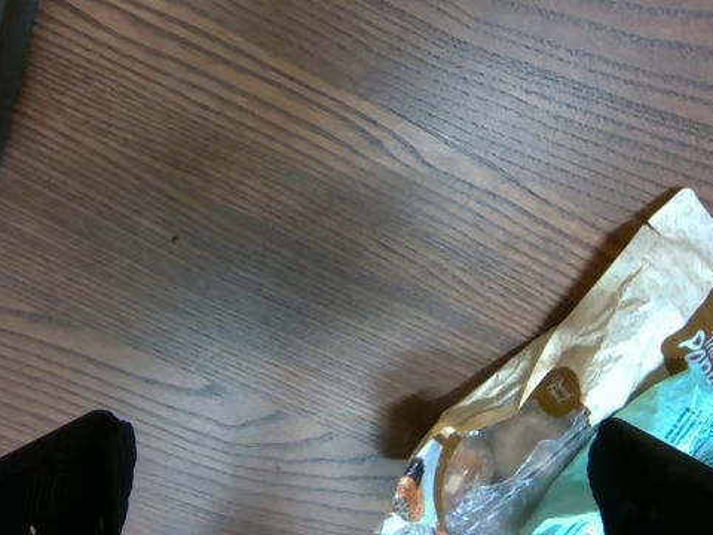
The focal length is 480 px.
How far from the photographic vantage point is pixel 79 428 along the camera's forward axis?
0.083m

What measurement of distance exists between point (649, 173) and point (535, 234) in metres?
0.059

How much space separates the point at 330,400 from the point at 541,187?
152 millimetres

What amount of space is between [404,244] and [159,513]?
0.213 m

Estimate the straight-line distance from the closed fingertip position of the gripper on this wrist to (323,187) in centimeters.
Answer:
15.1

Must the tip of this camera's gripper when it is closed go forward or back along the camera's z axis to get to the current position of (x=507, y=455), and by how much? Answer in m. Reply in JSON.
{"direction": "forward", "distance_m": 0.124}

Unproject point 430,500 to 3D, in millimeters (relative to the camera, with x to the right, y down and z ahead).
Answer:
(35, 110, 228)

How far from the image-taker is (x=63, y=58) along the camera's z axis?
8.29 inches

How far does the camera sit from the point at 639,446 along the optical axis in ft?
0.263

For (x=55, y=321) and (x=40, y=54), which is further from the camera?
(x=55, y=321)

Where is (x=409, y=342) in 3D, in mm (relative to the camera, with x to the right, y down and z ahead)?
(27, 39, 250)

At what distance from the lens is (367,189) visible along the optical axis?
0.228 meters

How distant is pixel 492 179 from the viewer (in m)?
0.227

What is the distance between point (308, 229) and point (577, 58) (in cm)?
14.3

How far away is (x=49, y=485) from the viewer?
0.074m

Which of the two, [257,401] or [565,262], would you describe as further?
[257,401]

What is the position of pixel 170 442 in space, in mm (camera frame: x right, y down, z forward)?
(-104, 97, 267)

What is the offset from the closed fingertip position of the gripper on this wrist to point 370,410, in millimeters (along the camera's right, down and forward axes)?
(9, 44, 166)

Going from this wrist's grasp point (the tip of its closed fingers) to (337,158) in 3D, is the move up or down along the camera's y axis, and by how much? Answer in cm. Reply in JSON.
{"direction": "up", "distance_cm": 8.4}

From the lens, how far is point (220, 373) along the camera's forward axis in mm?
255

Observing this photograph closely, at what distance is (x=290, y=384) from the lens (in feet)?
0.842

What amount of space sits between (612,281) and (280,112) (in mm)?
173

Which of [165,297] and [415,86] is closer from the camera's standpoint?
[415,86]

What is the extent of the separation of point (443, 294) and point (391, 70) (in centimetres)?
10.9

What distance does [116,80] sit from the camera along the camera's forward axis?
213mm
